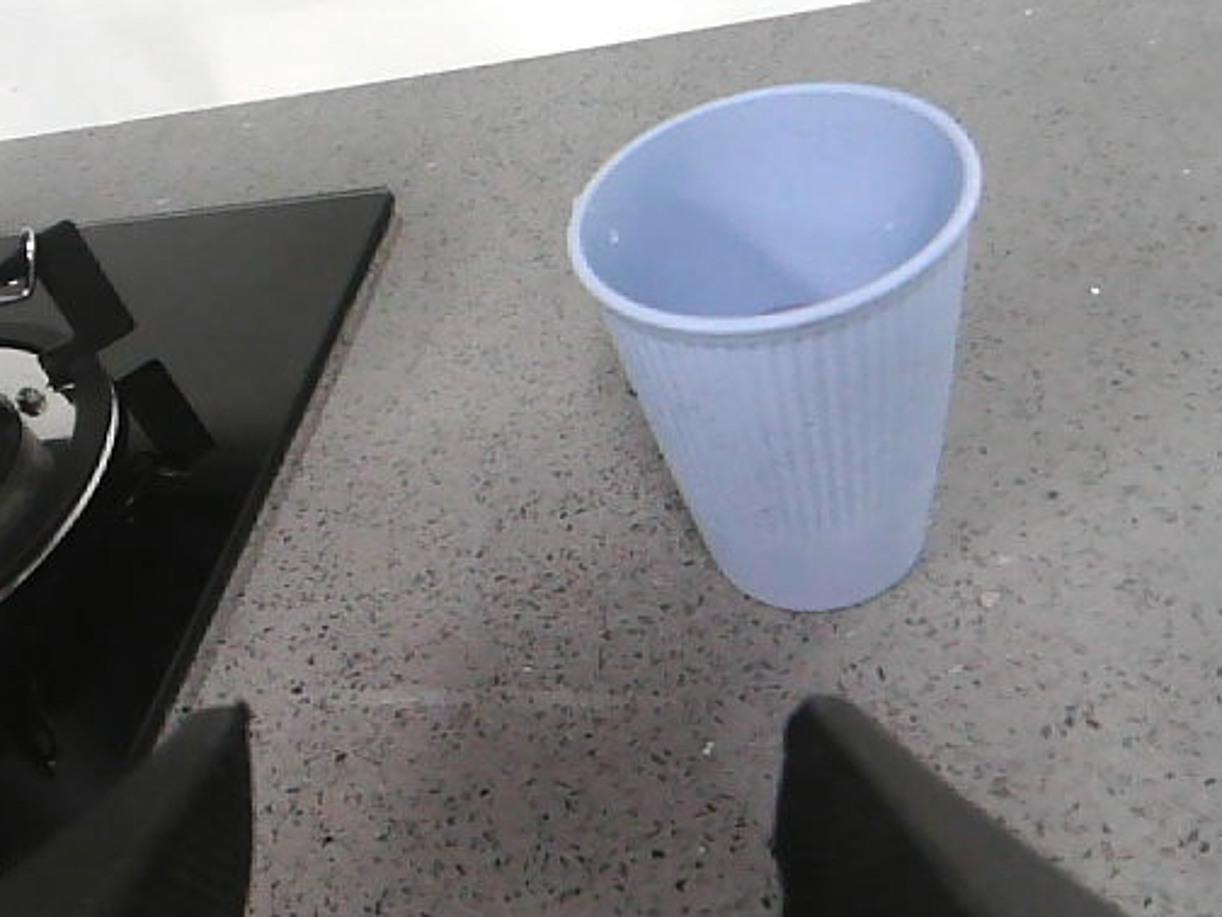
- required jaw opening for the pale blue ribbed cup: 7.3 cm.
